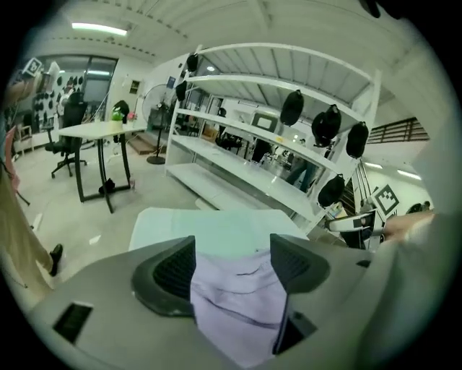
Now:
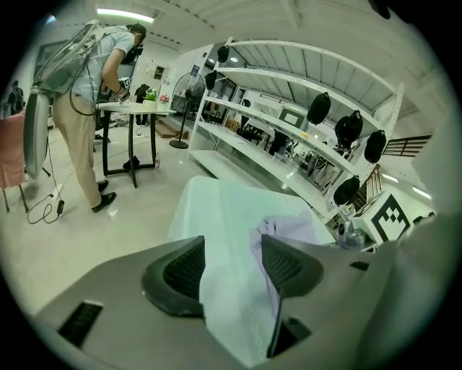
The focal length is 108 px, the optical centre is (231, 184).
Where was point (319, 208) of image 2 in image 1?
[304, 213]
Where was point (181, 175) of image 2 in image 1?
[158, 194]
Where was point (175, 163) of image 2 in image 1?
[153, 181]
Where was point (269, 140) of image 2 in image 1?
[249, 146]
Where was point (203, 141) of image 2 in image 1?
[181, 154]
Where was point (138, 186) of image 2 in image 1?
[114, 211]
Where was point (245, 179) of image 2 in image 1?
[227, 190]
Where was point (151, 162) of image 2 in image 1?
[126, 183]
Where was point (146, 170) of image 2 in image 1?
[122, 193]
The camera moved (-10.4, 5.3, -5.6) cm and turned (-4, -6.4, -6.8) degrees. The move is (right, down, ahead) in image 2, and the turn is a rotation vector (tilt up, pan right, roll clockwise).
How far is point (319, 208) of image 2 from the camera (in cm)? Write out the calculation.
Match in image 1: (304, 213)
Lens distortion: too large to triangulate
Estimated depth ≈ 78.2 cm
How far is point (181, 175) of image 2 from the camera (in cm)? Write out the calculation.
Match in image 1: (158, 194)
Lens distortion: too large to triangulate
Estimated depth ≈ 136.4 cm
